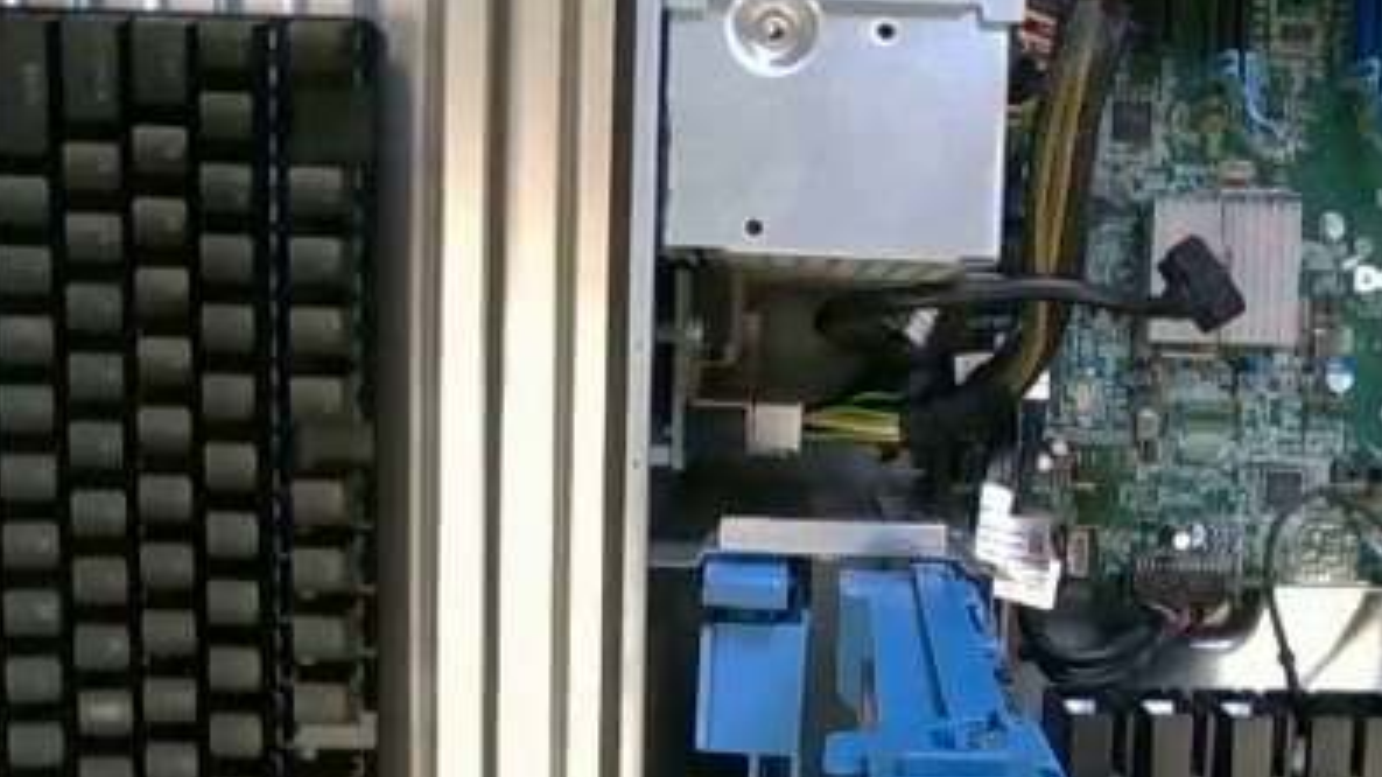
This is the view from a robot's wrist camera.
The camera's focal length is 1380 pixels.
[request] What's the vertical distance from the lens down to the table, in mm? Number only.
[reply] 419
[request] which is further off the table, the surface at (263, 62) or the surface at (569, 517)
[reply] surface at (263, 62)
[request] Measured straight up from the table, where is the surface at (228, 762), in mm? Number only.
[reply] 27
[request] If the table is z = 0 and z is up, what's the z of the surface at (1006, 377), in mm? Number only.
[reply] 84
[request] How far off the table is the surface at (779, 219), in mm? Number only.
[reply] 162
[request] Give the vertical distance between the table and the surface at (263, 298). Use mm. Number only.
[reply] 30
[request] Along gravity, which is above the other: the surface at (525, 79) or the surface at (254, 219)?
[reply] surface at (254, 219)
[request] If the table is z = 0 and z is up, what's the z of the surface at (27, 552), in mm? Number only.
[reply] 31
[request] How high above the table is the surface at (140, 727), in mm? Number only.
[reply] 26
